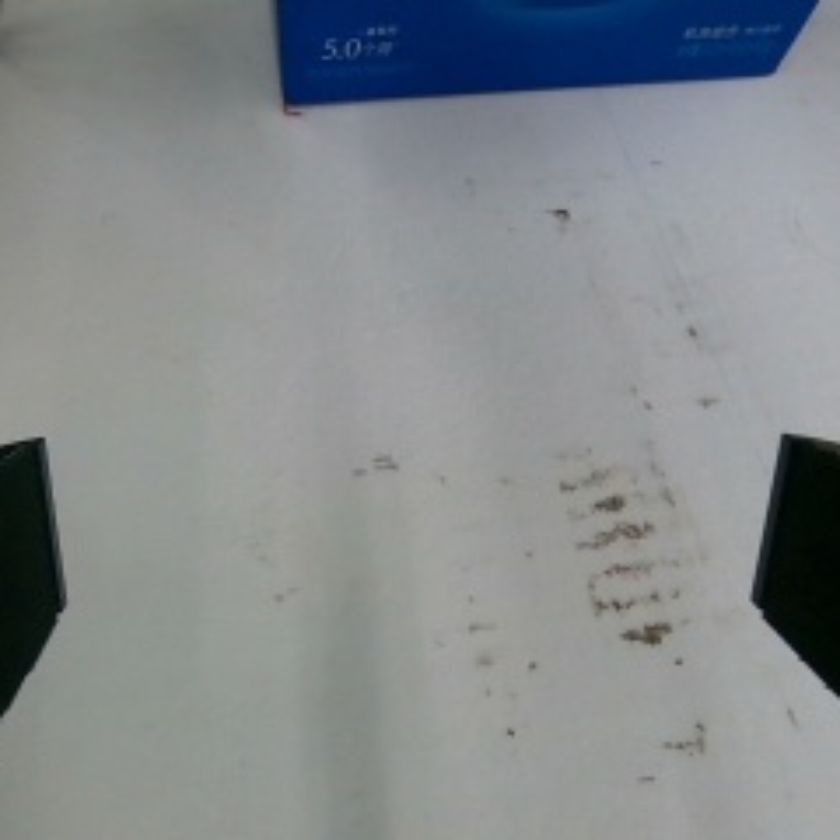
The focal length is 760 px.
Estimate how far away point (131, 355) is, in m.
0.297
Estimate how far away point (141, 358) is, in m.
0.297
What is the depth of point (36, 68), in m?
0.380
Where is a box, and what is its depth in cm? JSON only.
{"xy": [537, 43], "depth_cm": 34.7}
